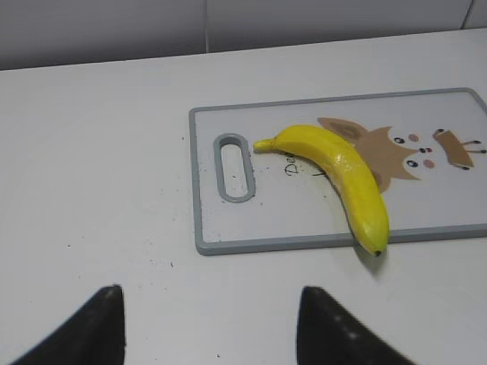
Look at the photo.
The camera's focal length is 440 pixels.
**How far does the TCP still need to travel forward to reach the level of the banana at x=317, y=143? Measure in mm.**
366 mm

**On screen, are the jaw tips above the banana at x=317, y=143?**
No

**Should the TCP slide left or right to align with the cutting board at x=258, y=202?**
Right

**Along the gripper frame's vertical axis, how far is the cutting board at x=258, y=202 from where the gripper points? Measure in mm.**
Down 89 mm

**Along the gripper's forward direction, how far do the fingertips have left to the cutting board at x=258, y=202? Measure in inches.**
13.1 in

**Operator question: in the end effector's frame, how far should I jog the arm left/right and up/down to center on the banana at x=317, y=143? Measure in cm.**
Right 11.8 cm, down 3.5 cm

